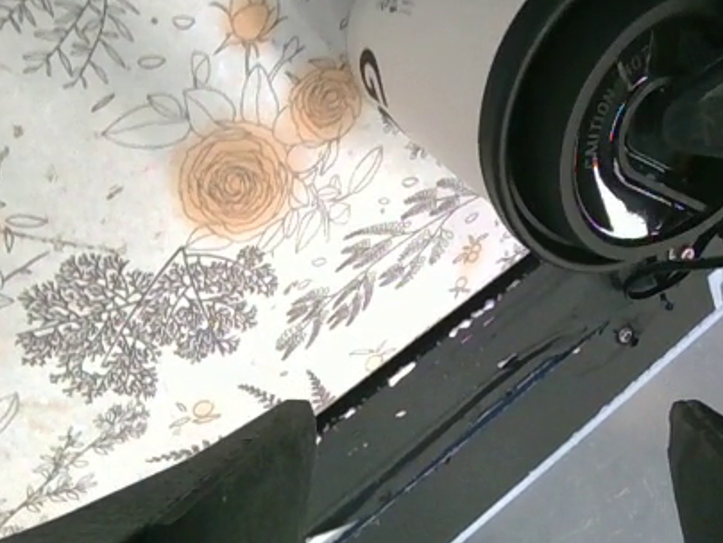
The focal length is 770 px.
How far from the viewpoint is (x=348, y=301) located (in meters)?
0.322

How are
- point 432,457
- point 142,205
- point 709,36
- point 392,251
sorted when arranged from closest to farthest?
point 709,36 → point 142,205 → point 392,251 → point 432,457

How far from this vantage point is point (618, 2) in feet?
0.562

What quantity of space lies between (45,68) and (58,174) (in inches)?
1.23

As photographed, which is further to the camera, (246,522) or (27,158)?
(27,158)

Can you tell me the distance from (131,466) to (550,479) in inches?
9.20

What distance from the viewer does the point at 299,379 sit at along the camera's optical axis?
0.326m

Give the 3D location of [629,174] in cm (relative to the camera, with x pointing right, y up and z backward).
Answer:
(6.8, 2.5, -18.9)

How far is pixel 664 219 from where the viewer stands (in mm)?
198

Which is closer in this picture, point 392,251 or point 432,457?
point 392,251

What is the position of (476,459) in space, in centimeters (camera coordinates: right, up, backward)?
(6.0, -9.8, -39.3)

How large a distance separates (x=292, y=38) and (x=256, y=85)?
0.020 meters

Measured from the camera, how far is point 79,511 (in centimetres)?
9.5

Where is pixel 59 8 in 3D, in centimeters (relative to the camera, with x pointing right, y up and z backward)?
(-8.2, 7.3, -23.8)

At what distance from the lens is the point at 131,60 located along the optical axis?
251mm

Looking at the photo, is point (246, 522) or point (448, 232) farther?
point (448, 232)

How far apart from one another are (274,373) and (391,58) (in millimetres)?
140

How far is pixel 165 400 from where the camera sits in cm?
30.3

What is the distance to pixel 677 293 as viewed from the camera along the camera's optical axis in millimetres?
414

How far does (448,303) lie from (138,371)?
0.428 ft

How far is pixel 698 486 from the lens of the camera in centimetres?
11.9

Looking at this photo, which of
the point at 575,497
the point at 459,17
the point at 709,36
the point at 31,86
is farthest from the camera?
the point at 575,497

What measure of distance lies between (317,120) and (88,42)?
2.99 inches
